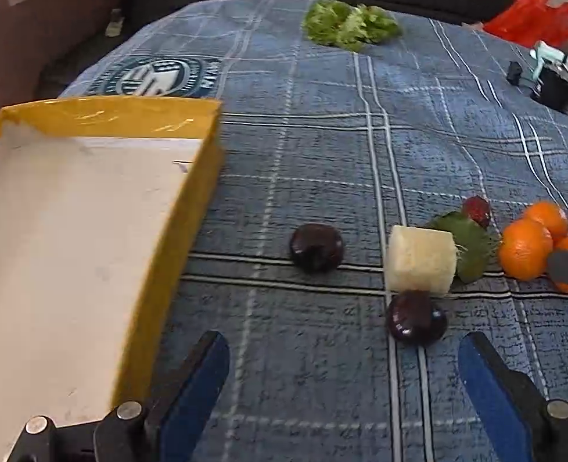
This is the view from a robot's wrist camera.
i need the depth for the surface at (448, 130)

That's 11.4 in.

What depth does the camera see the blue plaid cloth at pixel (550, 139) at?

The blue plaid cloth at pixel (550, 139) sits about 10.3 in away.

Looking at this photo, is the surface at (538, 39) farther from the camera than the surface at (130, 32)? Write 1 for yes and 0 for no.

0

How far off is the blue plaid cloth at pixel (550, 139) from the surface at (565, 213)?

It's about 3.6 in.

